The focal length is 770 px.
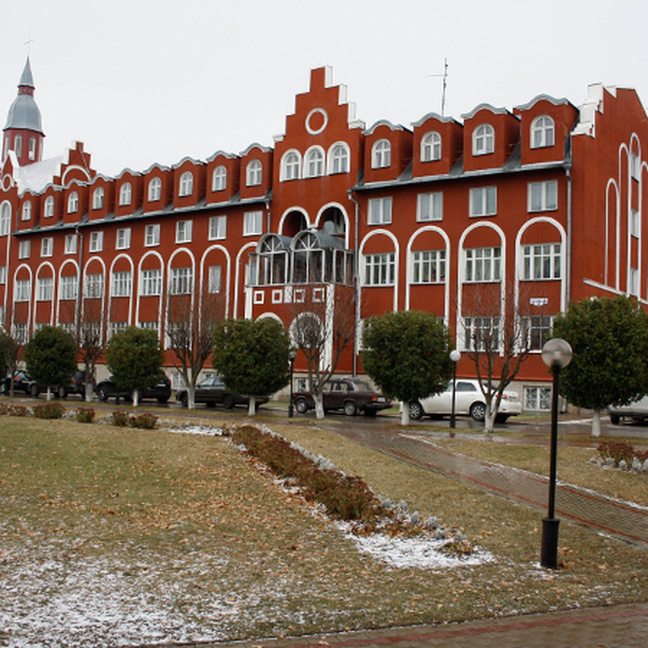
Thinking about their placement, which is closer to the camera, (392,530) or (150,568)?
(150,568)

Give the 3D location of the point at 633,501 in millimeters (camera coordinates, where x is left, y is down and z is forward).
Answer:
(-4968, 2854, 12398)

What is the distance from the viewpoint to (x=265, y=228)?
44.9m

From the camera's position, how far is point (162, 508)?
10.8m

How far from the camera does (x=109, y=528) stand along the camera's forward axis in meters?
9.50

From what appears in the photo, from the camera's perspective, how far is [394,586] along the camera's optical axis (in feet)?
24.7

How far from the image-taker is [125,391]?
38531mm

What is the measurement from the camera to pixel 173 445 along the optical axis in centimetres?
1759

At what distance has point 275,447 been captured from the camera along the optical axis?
53.5 ft

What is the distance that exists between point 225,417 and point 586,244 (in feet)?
58.4

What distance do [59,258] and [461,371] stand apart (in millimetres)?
33364

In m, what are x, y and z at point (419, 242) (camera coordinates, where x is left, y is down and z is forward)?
(-4.90, -4.15, 39.47)

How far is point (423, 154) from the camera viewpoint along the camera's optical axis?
39.4 m

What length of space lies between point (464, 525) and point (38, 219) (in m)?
55.6

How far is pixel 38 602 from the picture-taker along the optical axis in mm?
6691

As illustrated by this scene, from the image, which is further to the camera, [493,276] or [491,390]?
[493,276]

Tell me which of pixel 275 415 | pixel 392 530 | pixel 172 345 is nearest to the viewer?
pixel 392 530

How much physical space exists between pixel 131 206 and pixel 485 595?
48.8 m

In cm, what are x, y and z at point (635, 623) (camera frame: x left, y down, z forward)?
(-268, 258, 665)

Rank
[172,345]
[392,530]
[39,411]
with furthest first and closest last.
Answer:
[172,345]
[39,411]
[392,530]

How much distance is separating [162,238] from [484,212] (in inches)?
881

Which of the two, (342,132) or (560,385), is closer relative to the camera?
(560,385)

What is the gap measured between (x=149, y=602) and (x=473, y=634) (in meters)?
2.79
